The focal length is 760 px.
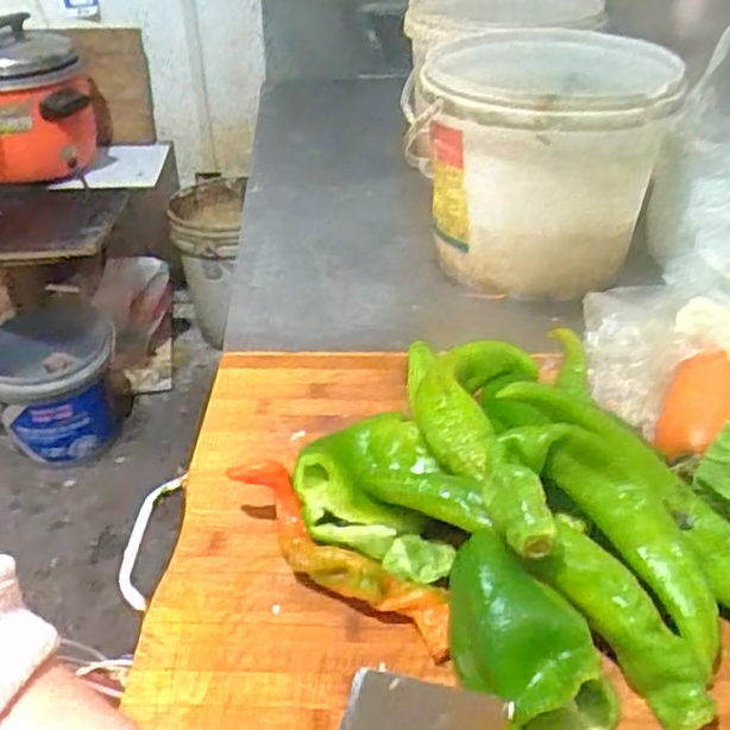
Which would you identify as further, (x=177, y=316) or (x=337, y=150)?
(x=177, y=316)

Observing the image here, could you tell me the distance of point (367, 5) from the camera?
171.9 centimetres

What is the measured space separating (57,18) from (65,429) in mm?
906

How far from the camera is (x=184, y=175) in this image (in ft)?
6.40

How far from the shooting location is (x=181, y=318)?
2067 mm

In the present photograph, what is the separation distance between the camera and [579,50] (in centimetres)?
76.8

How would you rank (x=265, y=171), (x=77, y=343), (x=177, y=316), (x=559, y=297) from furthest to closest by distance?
(x=177, y=316) > (x=77, y=343) > (x=265, y=171) > (x=559, y=297)

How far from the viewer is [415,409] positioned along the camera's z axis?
0.49m

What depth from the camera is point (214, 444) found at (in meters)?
0.54

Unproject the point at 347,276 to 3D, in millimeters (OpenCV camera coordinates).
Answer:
(-17, -89, 768)

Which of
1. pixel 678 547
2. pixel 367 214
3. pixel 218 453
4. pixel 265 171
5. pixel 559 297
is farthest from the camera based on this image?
pixel 265 171

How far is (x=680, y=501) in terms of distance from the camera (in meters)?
0.43

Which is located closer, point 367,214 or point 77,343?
point 367,214

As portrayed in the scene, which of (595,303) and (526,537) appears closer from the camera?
(526,537)

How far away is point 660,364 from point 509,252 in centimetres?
20.4

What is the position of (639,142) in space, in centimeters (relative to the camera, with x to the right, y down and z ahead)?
(22.8, -18.5, 63.6)

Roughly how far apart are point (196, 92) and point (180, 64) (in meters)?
0.07

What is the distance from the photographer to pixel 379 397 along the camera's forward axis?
0.58 meters

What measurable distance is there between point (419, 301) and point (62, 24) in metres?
1.37

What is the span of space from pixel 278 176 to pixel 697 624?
78.5 centimetres

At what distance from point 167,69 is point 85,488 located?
3.200 ft

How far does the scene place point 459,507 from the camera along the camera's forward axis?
0.42 meters

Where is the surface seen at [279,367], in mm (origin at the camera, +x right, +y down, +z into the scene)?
(-68, 2, 611)
